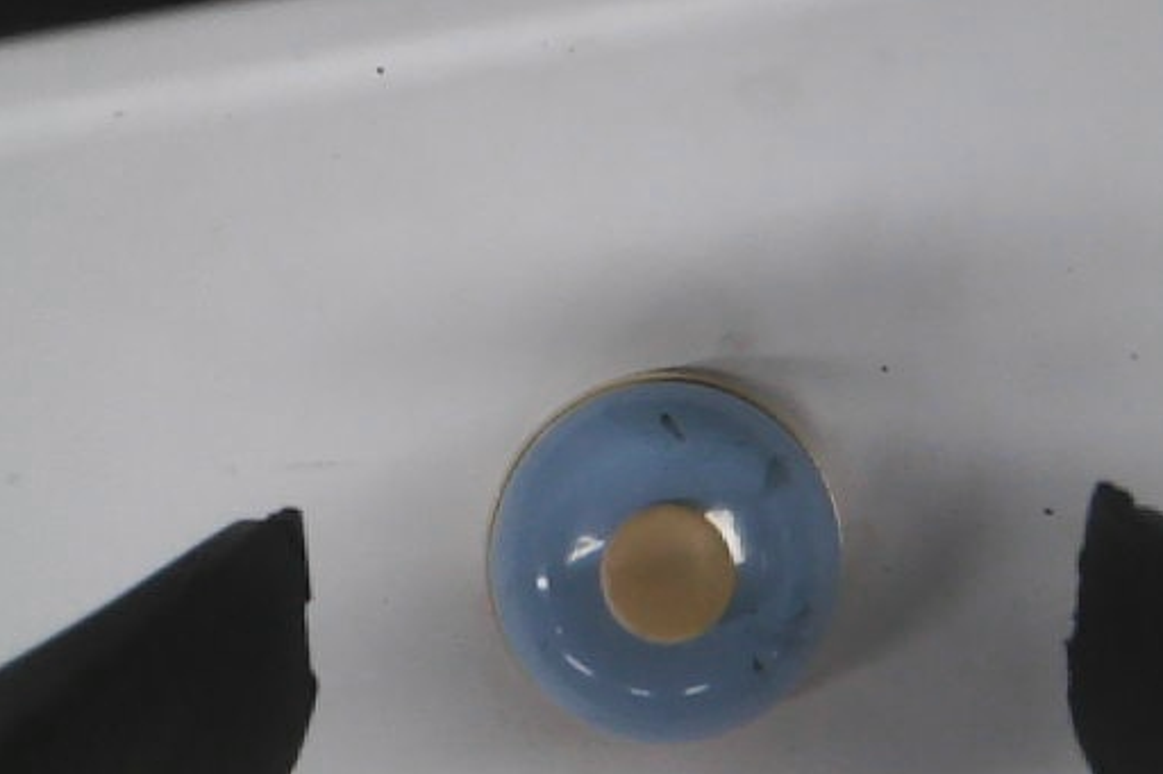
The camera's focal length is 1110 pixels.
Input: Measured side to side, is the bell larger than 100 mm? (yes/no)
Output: no
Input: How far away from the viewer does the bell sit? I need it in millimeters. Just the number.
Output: 175
